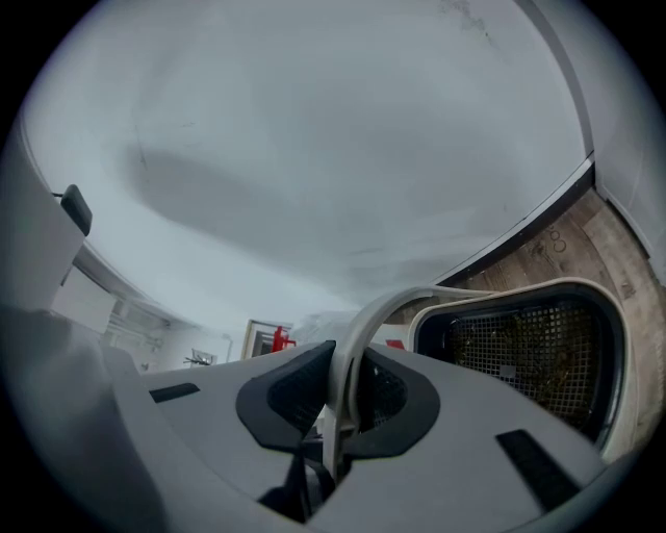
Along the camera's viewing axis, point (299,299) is 23.1 inches out.
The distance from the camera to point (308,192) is 9.0 inches.
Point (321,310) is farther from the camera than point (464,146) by 20.8 inches.
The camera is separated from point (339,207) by 9.9 inches.
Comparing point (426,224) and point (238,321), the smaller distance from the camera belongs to point (426,224).
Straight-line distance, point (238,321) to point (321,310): 32.6 inches.
